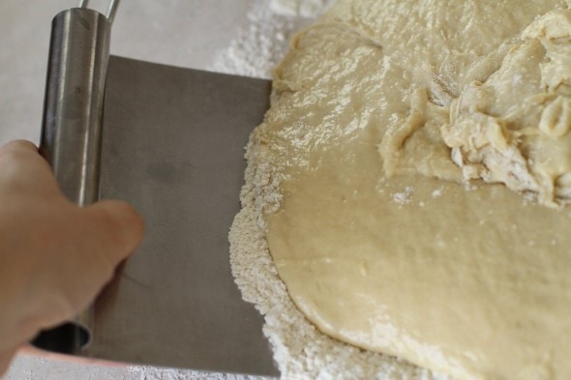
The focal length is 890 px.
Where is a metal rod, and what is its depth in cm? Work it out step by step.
Location: (74, 131)
Endpoints: (68, 352), (82, 1)
Apparent size = √((82 − 68)² + (352 − 1)²) = 351 px
Actual size ≈ 14.5 cm
Distance = focal length × actual size ÷ apparent size = 890 × 14.5 ÷ 351 = 36.8 cm
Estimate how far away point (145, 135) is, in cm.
41.1
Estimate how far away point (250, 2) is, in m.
0.510
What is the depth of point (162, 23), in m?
0.512
